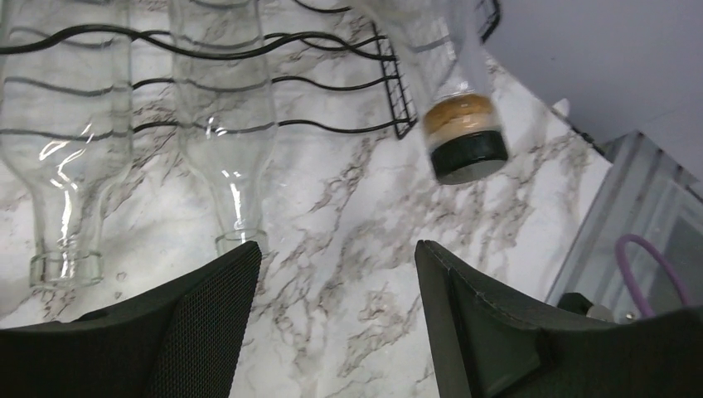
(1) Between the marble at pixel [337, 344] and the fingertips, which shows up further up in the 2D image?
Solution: the fingertips
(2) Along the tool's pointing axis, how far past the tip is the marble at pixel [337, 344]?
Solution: about 0.7 centimeters
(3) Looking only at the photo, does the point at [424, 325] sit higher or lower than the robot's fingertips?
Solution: lower
